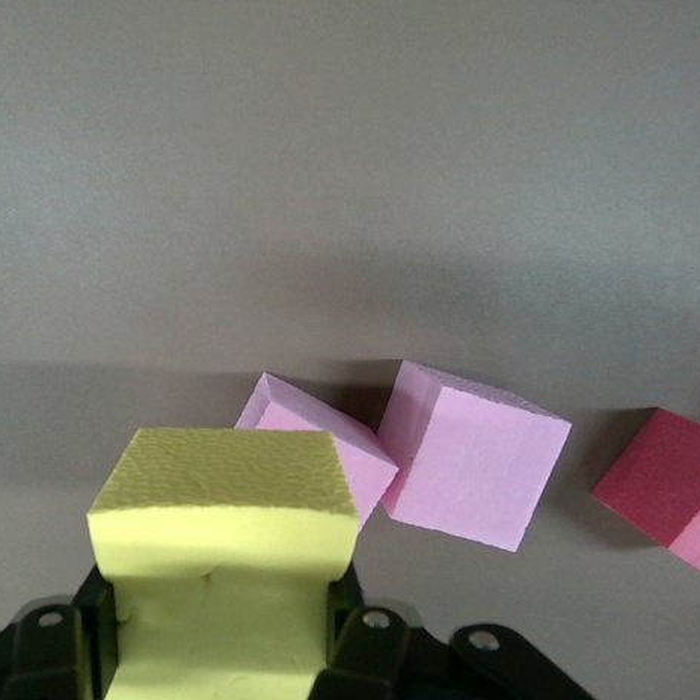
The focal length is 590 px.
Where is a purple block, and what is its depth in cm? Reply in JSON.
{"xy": [475, 451], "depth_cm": 24.8}
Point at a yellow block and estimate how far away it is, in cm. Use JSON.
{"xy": [224, 528], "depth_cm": 12.8}
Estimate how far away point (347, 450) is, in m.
0.24
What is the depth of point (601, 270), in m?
0.29
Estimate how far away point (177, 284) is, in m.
0.29
